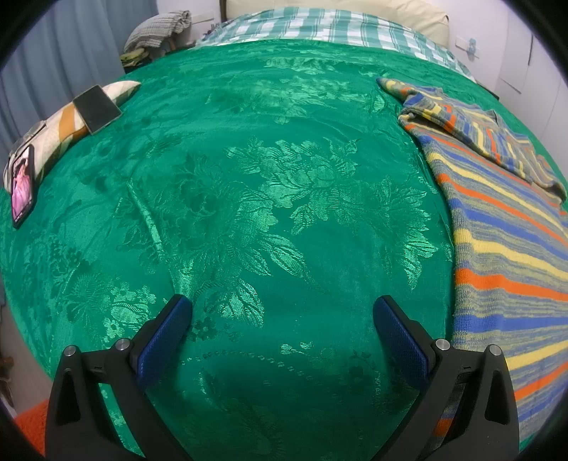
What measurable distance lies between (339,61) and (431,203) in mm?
362

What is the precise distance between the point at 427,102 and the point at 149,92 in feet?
1.515

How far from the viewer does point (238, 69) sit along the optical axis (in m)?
0.296

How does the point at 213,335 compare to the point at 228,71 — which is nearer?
the point at 213,335

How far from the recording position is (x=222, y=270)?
103mm

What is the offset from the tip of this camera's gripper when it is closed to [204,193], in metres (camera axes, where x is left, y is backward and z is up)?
(0.048, -0.001, 0.060)

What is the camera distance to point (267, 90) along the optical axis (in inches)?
8.87

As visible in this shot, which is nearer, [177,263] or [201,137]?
[177,263]

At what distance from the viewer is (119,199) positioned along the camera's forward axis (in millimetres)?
135

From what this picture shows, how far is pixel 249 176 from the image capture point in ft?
0.454

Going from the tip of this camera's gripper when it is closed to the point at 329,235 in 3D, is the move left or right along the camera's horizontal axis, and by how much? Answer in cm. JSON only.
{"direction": "right", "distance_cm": 2.6}

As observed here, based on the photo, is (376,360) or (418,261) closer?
(376,360)

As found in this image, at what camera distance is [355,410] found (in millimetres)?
65

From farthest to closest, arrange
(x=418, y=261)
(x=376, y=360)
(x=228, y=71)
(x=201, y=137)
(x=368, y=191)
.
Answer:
(x=228, y=71)
(x=201, y=137)
(x=368, y=191)
(x=418, y=261)
(x=376, y=360)

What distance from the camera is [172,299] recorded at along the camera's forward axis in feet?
0.291

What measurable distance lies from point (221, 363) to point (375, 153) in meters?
0.169

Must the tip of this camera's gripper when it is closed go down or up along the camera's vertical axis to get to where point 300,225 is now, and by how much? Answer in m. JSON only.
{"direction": "up", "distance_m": 0.039}

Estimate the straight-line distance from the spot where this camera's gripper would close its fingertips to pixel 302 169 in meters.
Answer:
0.080

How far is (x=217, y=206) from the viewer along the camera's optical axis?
12.5 centimetres

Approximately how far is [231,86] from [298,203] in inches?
9.13

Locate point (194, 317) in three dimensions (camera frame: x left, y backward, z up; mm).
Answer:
(40, -91, -38)

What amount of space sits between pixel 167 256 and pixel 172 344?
0.050 meters

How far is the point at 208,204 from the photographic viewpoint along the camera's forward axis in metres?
0.127

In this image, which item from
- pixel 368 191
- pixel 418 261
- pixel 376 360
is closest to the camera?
pixel 376 360

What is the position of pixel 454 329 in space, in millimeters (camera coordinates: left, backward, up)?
(-88, -77, -48)

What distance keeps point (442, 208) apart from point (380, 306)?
0.292 ft

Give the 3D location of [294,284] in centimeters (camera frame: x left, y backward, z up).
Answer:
(-0.6, -9.8, -2.3)
